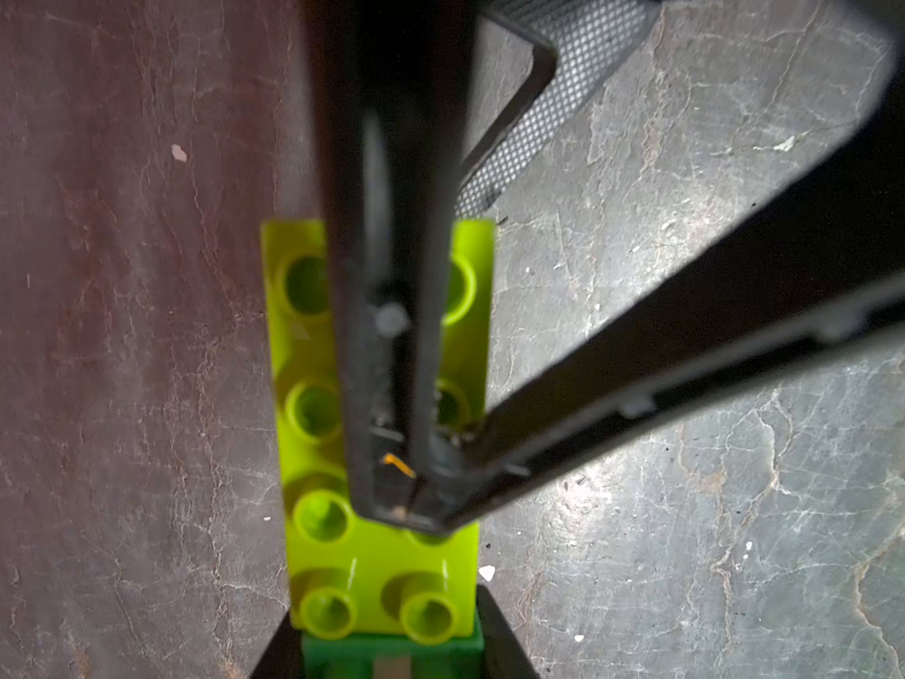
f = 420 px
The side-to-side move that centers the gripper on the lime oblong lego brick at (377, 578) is 0.2 centimetres to the left.
